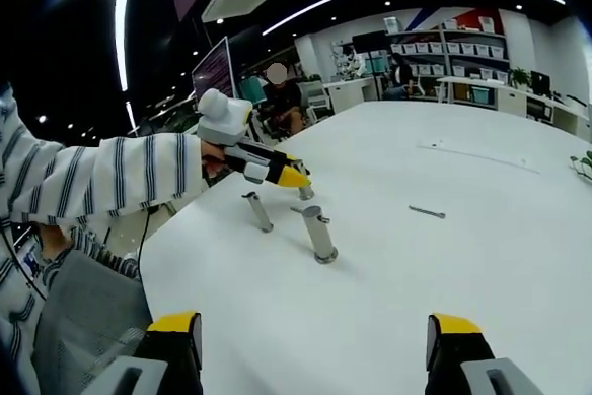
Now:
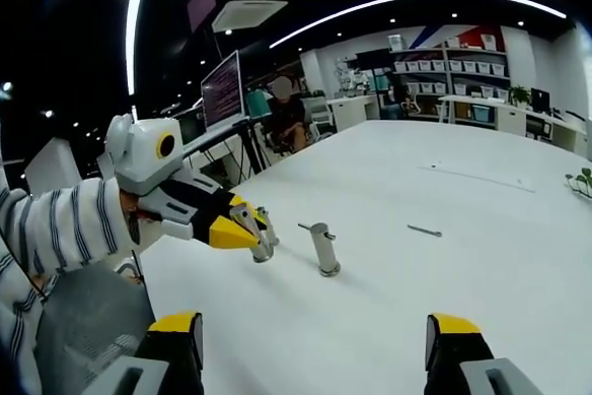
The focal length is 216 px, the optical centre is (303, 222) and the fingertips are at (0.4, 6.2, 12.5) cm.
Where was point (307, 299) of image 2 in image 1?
[303, 286]
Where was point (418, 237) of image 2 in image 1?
[418, 219]
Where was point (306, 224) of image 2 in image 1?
[298, 208]
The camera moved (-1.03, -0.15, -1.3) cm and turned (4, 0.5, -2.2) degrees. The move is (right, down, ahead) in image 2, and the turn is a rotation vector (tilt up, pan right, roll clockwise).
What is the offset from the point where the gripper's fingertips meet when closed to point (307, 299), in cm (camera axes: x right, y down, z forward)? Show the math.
Match in image 1: (303, 286)
Lens distortion: small
Corrected for the turn = (303, 286) rotated by (-4, -0.5, 2.2) degrees = (298, 303)
Parallax in x = 298 - 307 = -9 px, too small to triangulate
Depth ≈ 23.0 cm
Right of the camera ≈ 0.5 cm
Down from the camera ≈ 8.6 cm
From the fingertips = (right, down, depth) - fingertips = (0.5, 8.6, 23.0) - (0.4, 6.2, 12.5) = (0.1, 2.4, 10.5) cm
Would the fingertips close on that exact spot? no
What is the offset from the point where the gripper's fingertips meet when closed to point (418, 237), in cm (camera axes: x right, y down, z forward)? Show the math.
Match in image 1: (418, 219)
Lens distortion: too large to triangulate
Depth ≈ 25.9 cm
Right of the camera ≈ 15.5 cm
Down from the camera ≈ 2.1 cm
From the fingertips = (right, down, depth) - fingertips = (15.5, 2.1, 25.9) - (0.4, 6.2, 12.5) = (15.1, -4.1, 13.4) cm
Would the fingertips close on that exact spot? no
